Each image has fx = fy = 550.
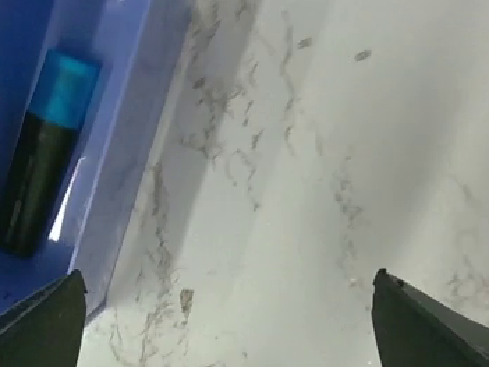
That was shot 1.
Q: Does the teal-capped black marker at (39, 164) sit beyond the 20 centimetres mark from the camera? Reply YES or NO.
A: YES
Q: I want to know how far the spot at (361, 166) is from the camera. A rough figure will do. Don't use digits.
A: Twenty-seven centimetres
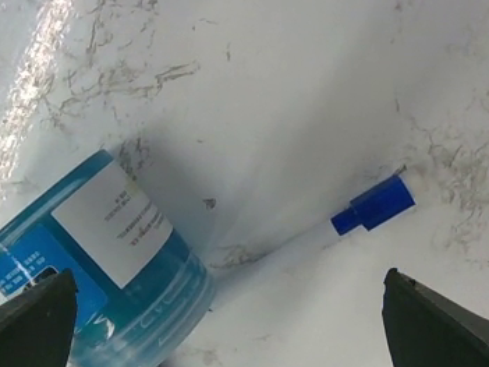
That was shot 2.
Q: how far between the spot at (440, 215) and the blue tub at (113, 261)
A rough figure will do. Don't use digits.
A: Fourteen centimetres
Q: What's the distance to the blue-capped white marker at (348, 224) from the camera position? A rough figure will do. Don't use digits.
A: Twenty-three centimetres
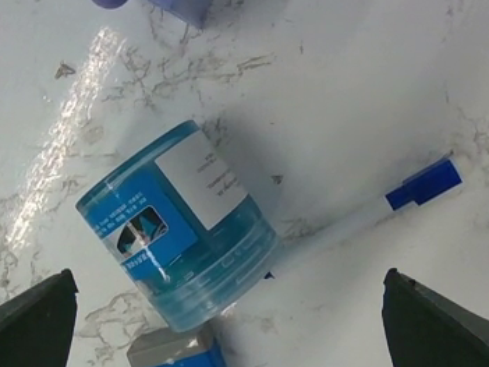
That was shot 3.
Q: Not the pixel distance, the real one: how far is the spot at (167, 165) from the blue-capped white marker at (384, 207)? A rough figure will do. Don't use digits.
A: Eleven centimetres
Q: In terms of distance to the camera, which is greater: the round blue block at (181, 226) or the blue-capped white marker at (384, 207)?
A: The blue-capped white marker
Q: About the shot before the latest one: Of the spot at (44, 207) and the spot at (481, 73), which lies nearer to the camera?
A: The spot at (44, 207)
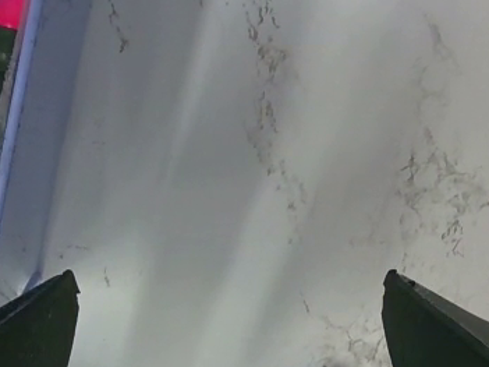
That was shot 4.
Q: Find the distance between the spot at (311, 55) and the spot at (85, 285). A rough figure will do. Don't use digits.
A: Eleven centimetres
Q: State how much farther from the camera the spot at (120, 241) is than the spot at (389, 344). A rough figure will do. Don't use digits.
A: Four centimetres
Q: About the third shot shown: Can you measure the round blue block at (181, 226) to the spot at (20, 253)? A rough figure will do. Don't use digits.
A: Thirteen centimetres
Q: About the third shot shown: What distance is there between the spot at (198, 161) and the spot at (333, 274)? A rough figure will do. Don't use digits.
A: Ten centimetres
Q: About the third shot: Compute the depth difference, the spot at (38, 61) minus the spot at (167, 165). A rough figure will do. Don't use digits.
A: Six centimetres
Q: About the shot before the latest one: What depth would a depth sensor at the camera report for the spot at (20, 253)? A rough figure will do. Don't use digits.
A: Twenty-nine centimetres
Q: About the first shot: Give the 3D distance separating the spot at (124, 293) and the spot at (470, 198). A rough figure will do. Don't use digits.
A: Eighteen centimetres
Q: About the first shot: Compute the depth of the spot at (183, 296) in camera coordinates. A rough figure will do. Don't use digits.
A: Twenty-nine centimetres
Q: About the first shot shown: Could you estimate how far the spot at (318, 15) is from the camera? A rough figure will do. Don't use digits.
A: Twenty-seven centimetres
